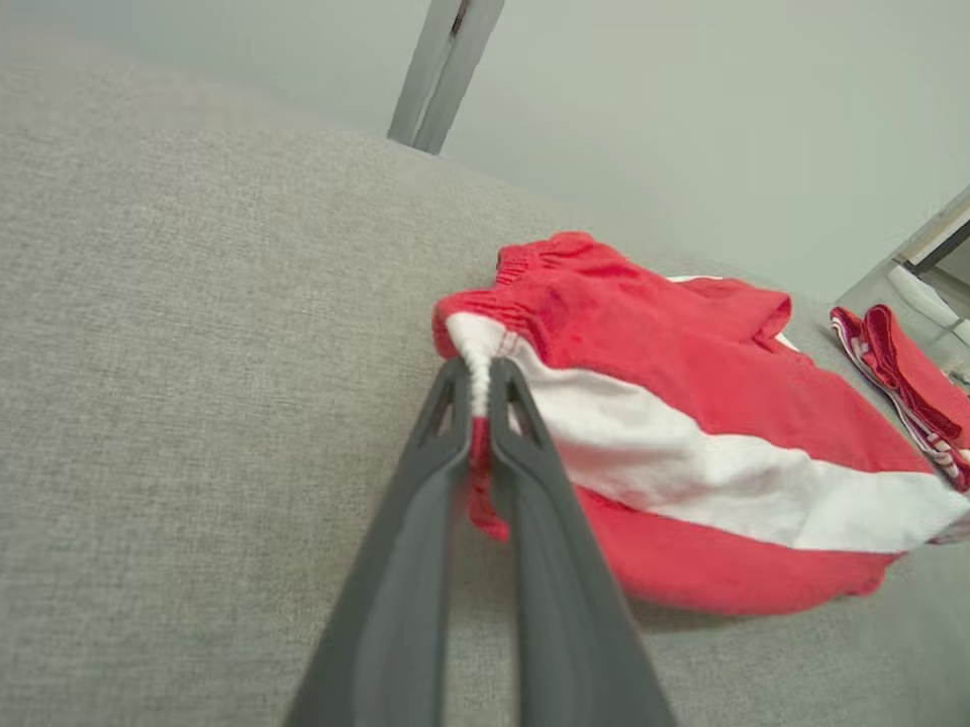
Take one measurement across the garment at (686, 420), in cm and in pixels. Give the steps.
True span ≈ 19.8 cm
Opposite edges: (528, 244), (842, 594)
Span in pixels = √((842 - 528)² + (594 - 244)²) = 470 px
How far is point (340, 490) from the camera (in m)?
0.158
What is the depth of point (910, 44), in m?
0.659
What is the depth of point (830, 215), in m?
0.872
